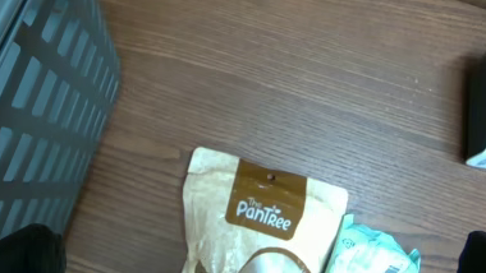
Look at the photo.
Find the distance between the PanTree snack bag at pixel (264, 212) and the camera.
=> 36.8 centimeters
Give me the side offset to the PanTree snack bag at pixel (264, 212), measured from the fingertips.
=> 0.5 centimeters right
